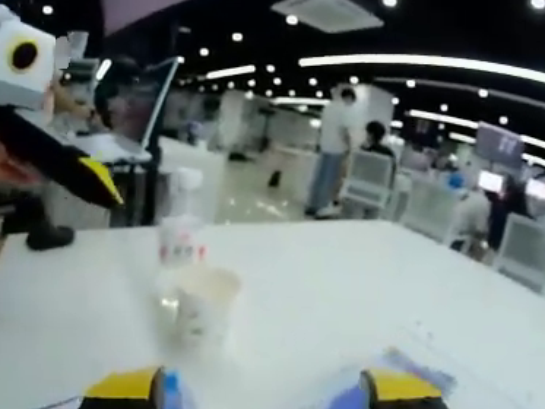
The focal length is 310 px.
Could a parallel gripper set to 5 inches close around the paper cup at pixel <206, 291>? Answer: yes
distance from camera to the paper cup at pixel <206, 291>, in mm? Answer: about 299 millimeters
